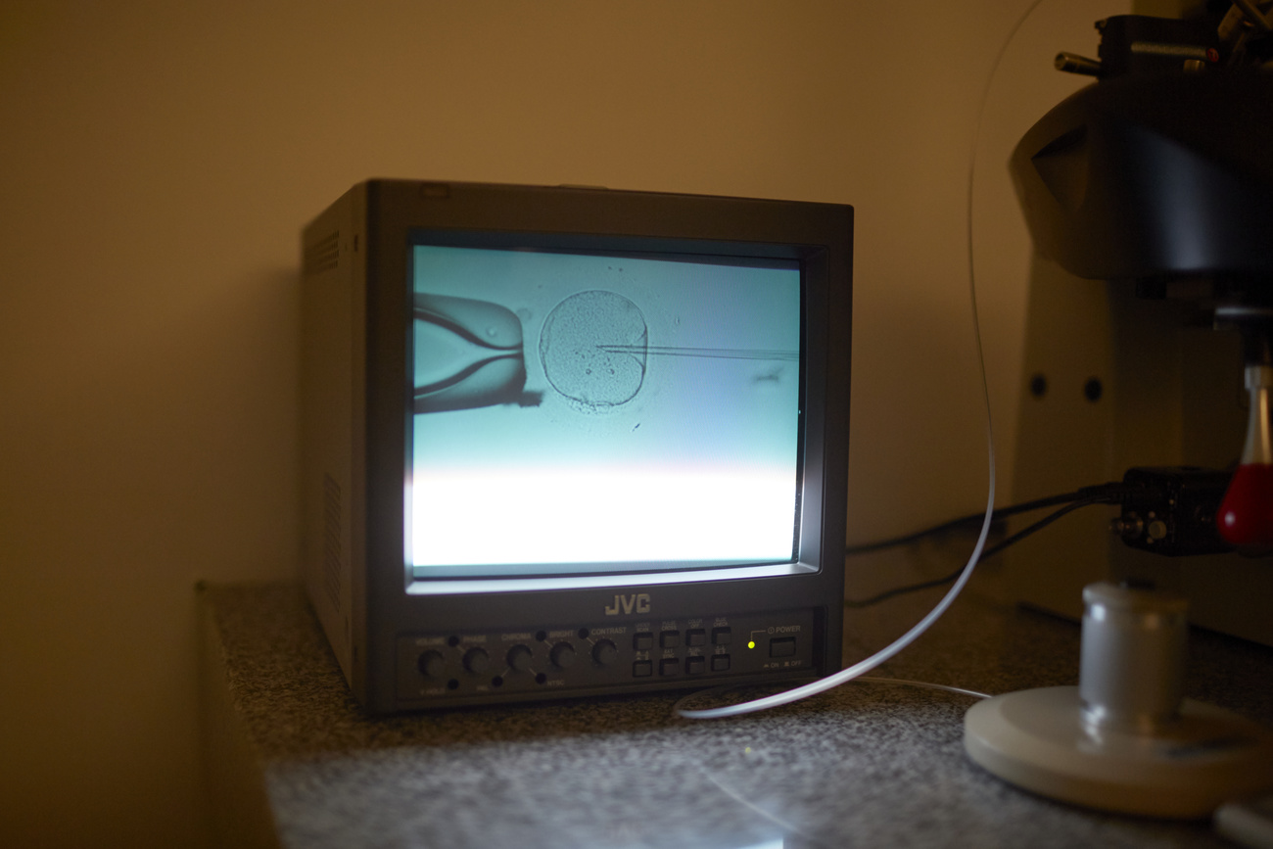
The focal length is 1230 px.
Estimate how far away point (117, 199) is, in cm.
68.0
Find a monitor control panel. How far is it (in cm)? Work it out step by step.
Pixel: (599, 656)
Opposite edges: (398, 671), (814, 640)
Span in the image = √((814 − 398)² + (671 − 640)²) = 417 px
Actual span ≈ 18.9 cm
Distance from the camera = focal length × actual span / span in the image = 1230 × 18.9 / 417 = 55.7 cm
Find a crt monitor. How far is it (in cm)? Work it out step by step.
Pixel: (573, 441)
Opposite edges: (306, 448), (844, 429)
Span in the image = √((844 − 306)² + (448 − 429)²) = 538 px
Actual span ≈ 24.7 cm
Distance from the camera = focal length × actual span / span in the image = 1230 × 24.7 / 538 = 56.5 cm
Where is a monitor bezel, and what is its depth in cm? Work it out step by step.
Pixel: (592, 234)
Opposite edges: (367, 349), (844, 330)
Span in the image = √((844 − 367)² + (349 − 330)²) = 477 px
Actual span ≈ 21.1 cm
Distance from the camera = focal length × actual span / span in the image = 1230 × 21.1 / 477 = 54.4 cm
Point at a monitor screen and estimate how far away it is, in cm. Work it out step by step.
Pixel: (601, 412)
Opposite edges: (414, 416), (800, 408)
Span in the image = √((800 − 414)² + (416 − 408)²) = 386 px
Actual span ≈ 17.8 cm
Distance from the camera = focal length × actual span / span in the image = 1230 × 17.8 / 386 = 56.7 cm
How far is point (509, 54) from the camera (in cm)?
74.7
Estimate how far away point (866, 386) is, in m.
0.84
